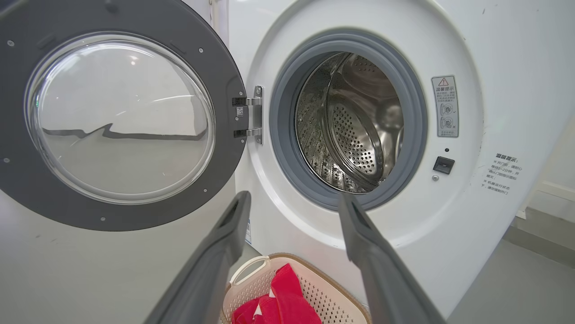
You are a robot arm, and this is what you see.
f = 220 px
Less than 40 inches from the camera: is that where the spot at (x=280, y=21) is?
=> yes
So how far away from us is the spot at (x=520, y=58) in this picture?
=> around 8 inches
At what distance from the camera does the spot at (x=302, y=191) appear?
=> around 20 inches
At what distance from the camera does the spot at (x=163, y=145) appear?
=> around 16 inches
